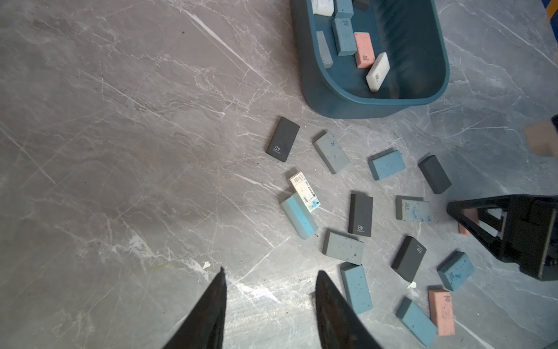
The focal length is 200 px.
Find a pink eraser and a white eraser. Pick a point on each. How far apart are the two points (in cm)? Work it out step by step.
Pink eraser: at (365, 56), depth ~ 26.5 cm
White eraser: at (376, 74), depth ~ 25.6 cm
Offset across the image ~ 3.0 cm
Depth offset = 26.5 - 25.6 = 0.9 cm
Straight-line distance = sqrt(offset across the image**2 + depth offset**2) = sqrt(3.0**2 + 0.9**2) = 3.1 cm
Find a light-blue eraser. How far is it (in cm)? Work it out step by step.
Location: (409, 314)
Edge pixels: (409, 329), (425, 314)
Size in the image = sqrt((425 - 409)**2 + (329 - 314)**2) = 22 px
Physical size ~ 2.6 cm
Distance from the camera = focal length * physical size / size in the image = 200 * 2.6 / 22 = 23.6 cm
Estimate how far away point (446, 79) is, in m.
0.215
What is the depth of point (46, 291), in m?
0.168
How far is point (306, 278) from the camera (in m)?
0.216
